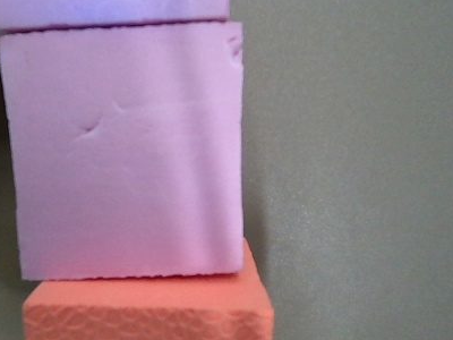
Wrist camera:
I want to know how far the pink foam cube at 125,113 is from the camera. The camera is 4.2 in from the pink foam cube at 125,113.
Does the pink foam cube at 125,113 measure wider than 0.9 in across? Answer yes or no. yes
